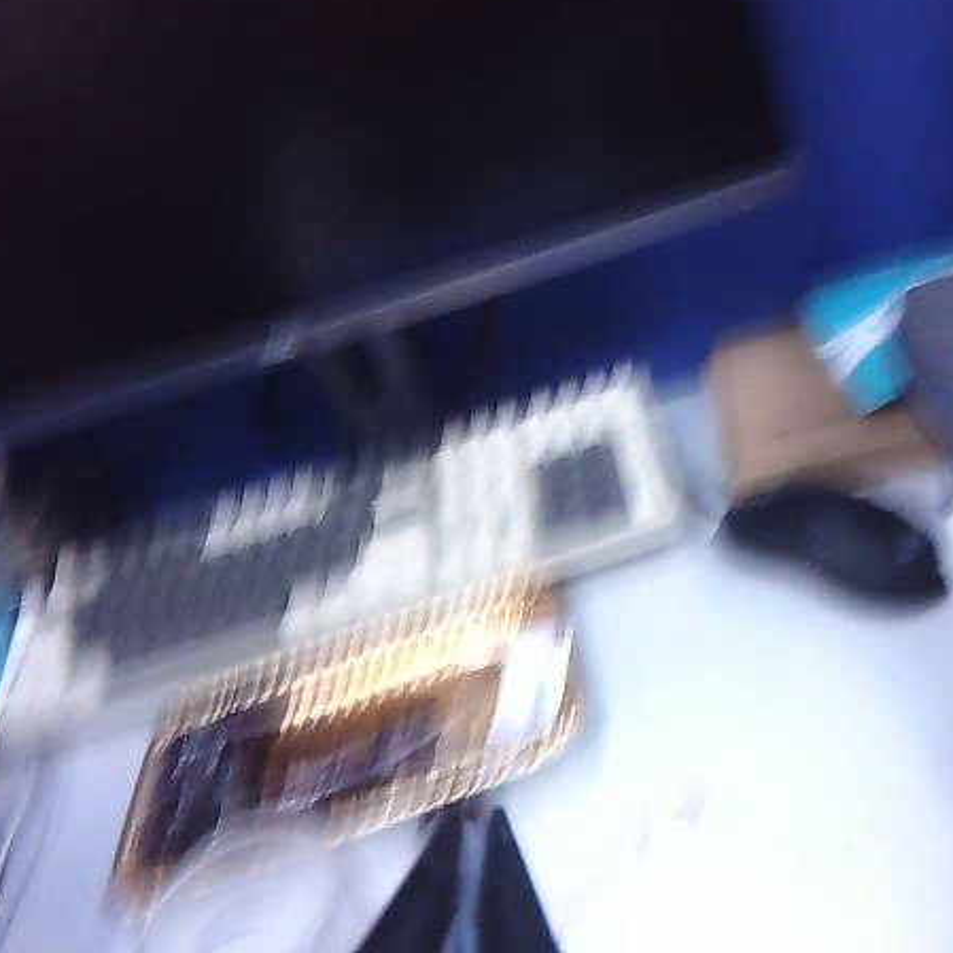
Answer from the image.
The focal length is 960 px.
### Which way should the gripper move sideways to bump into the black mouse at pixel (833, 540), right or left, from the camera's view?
Right

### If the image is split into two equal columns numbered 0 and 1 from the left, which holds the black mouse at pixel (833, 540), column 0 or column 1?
Column 1

